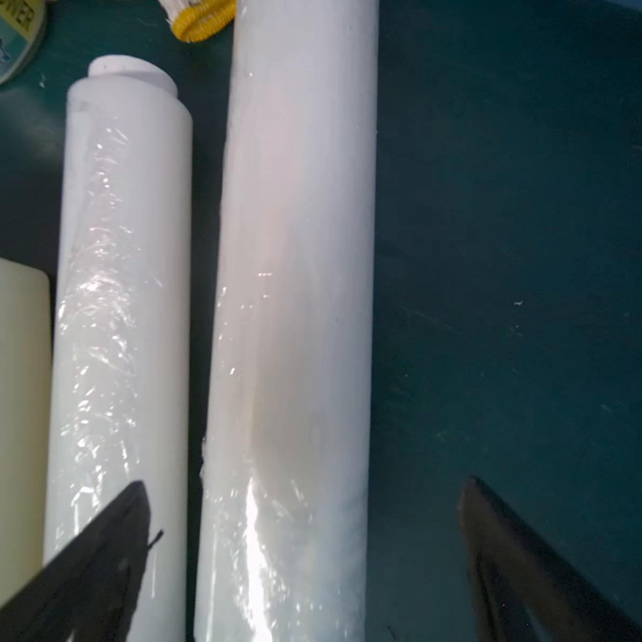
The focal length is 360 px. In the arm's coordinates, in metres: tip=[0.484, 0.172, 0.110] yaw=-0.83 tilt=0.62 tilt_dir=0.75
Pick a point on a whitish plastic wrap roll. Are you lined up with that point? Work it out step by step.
Whitish plastic wrap roll: pixel (282, 536)
Going straight down, the gripper lands at: (298, 474)
Error right in the picture ≈ -0.006 m
Error up in the picture ≈ -0.019 m
Picture right, in the arm's axes = (cos(yaw), sin(yaw)) = (cos(-0.83), sin(-0.83)) = (0.675, -0.738)
Picture up, in the arm's axes = (-sin(yaw), cos(yaw)) = (0.738, 0.675)
Move = error right × picture right + error up × picture up = -0.006 × (0.675, -0.738) + (-0.019) × (0.738, 0.675) = (-0.018, -0.008) m
Goal = tip + move = (0.484, 0.172) + (-0.018, -0.008) = (0.466, 0.164) m
Distance to move = √((-0.018)² + (-0.008)²) = 0.01970 m
Lined up (within 0.02 m)? 0.01970 < 0.02, so yes
